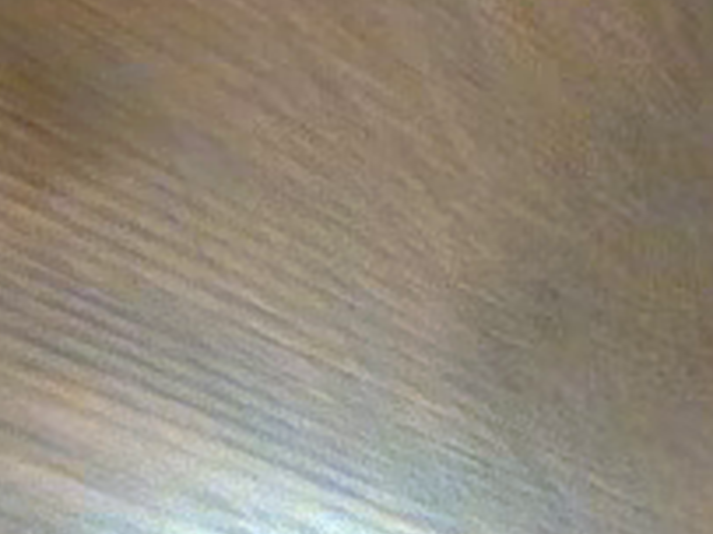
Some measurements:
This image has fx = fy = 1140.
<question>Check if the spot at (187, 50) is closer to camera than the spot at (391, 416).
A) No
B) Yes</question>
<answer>B</answer>
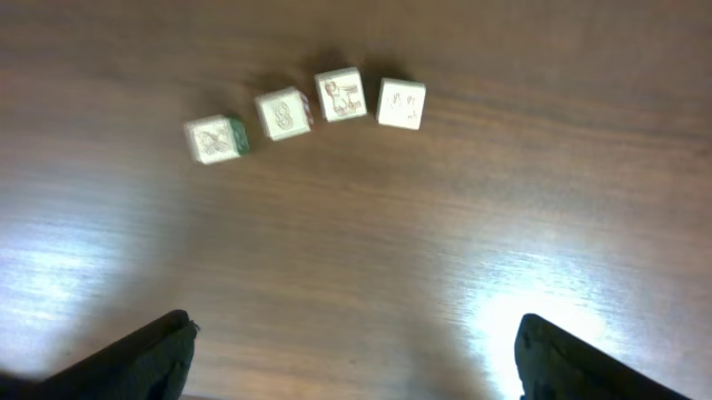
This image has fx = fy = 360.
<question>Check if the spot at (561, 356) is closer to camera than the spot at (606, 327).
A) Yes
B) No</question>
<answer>A</answer>
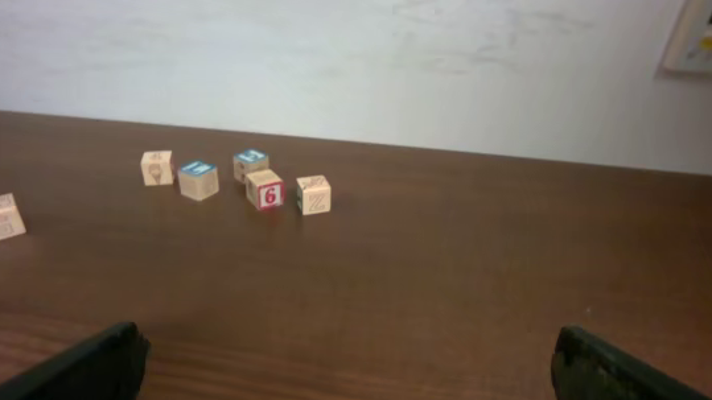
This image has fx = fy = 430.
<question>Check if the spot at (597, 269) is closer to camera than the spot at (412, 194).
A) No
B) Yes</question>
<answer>B</answer>
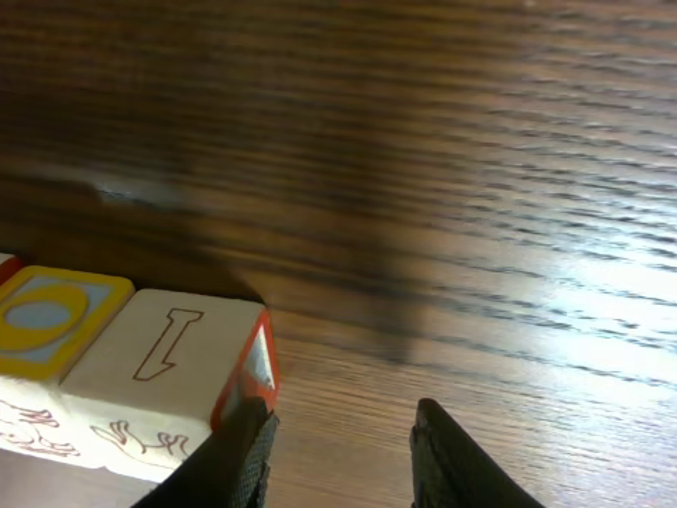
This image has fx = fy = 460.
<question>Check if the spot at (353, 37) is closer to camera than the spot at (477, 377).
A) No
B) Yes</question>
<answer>B</answer>
